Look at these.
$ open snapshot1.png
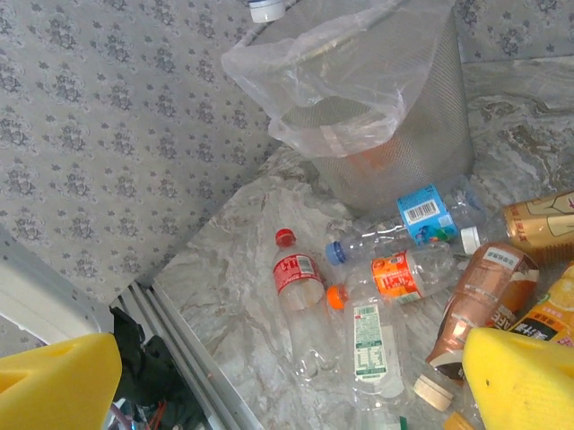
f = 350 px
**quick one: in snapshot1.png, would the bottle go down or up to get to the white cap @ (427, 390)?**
down

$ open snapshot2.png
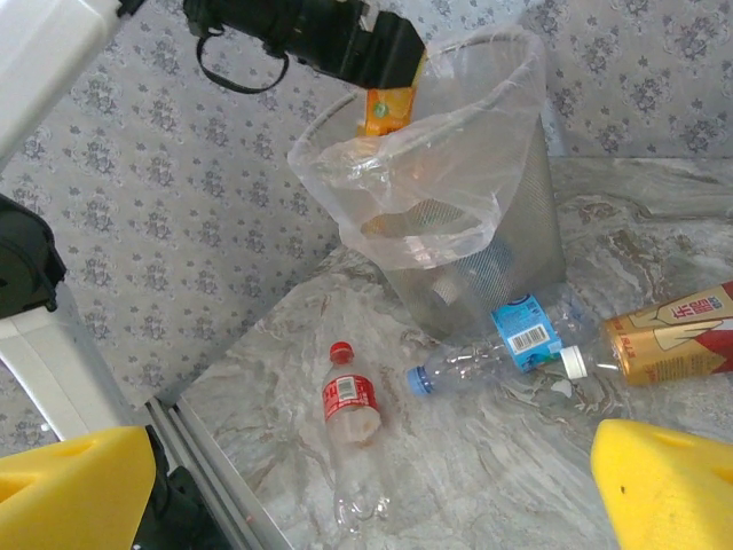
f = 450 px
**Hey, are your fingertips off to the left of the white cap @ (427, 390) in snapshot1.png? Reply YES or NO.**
YES

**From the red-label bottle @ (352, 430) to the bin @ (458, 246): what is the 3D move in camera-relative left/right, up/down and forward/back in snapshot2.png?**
right by 10 cm, up by 20 cm, back by 8 cm

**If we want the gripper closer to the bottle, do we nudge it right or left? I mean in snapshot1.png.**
right

